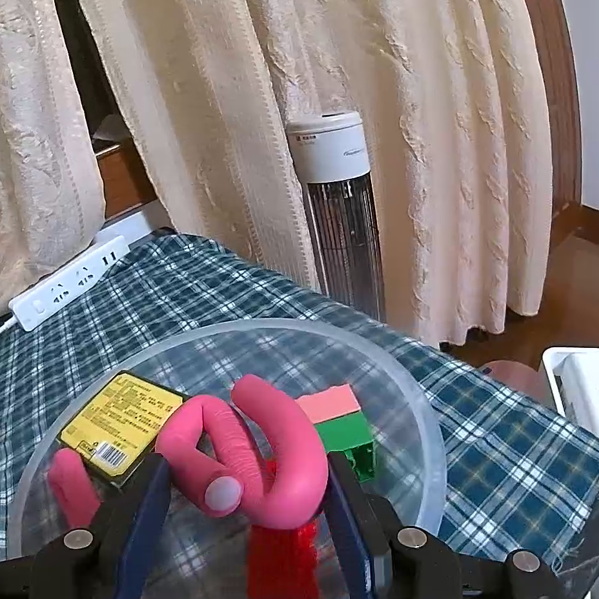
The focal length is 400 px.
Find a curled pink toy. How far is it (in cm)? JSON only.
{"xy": [283, 500], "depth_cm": 10.6}
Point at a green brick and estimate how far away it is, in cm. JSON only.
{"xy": [348, 436], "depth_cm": 17.0}
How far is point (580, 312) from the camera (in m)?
1.17
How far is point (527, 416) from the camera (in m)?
0.17
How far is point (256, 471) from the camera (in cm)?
11.8
